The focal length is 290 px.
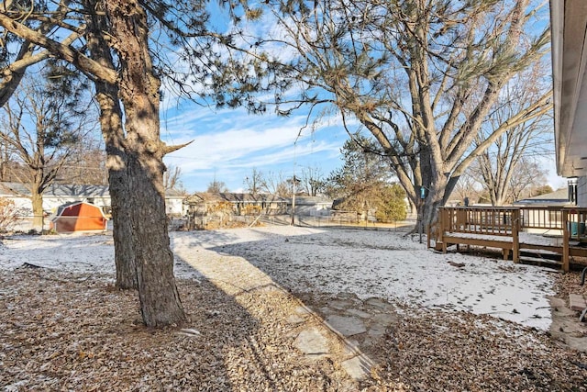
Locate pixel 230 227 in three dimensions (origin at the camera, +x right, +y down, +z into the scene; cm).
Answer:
(-359, 178, 1681)

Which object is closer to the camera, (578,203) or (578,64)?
(578,64)

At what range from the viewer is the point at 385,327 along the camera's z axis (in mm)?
3051

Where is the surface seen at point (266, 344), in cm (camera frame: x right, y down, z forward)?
(-24, 134, 266)

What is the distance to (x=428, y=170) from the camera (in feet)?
40.4

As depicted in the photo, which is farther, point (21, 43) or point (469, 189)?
point (469, 189)

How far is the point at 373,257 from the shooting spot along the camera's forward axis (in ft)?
23.1

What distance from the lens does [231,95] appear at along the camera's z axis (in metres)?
4.98

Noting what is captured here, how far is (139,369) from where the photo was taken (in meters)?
2.16

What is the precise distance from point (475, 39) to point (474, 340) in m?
3.89

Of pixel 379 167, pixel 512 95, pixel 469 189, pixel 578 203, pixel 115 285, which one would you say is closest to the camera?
pixel 115 285

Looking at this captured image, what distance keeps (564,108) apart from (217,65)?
4.76 meters

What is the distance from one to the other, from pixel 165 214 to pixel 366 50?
3.23 m

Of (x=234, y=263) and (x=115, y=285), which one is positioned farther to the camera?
(x=234, y=263)

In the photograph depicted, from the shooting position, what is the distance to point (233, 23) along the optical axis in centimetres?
426

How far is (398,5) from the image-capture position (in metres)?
3.04

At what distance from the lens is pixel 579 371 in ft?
7.27

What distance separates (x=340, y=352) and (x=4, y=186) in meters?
17.6

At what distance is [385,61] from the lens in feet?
13.8

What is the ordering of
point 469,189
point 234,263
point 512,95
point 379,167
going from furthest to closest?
point 469,189
point 379,167
point 512,95
point 234,263

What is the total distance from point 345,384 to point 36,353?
7.91 ft

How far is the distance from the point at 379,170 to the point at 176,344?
68.2ft

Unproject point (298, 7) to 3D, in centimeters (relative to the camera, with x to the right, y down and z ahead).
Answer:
(6, -242, 379)
